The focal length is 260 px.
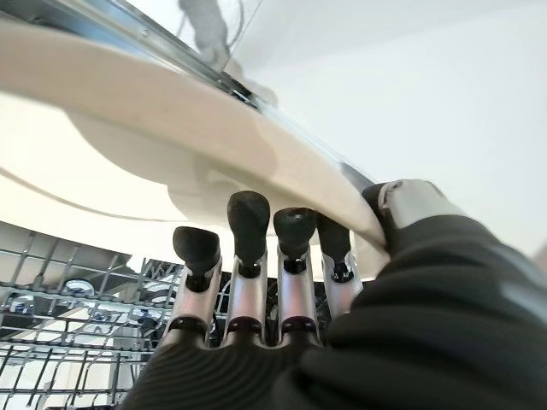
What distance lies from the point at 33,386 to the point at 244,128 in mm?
461

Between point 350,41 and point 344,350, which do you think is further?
point 350,41

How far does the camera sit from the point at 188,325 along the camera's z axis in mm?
85

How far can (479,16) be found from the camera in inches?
6.69

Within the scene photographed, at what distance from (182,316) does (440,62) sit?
22.6cm

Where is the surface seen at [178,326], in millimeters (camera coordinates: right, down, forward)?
(-29, 39, 85)

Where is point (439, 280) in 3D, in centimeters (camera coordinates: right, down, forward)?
(3.4, 1.4, 5.2)

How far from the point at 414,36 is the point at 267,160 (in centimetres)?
21.6

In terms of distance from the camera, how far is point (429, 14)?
0.198 meters

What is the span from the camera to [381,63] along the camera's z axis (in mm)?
222

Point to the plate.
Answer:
(172, 145)

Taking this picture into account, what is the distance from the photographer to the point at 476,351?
41 mm

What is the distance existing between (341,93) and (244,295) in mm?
225

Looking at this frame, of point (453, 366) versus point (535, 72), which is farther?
point (535, 72)

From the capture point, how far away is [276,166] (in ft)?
0.223

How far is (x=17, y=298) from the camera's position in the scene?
27.2 centimetres

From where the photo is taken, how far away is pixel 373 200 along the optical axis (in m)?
0.083

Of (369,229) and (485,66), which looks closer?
(369,229)
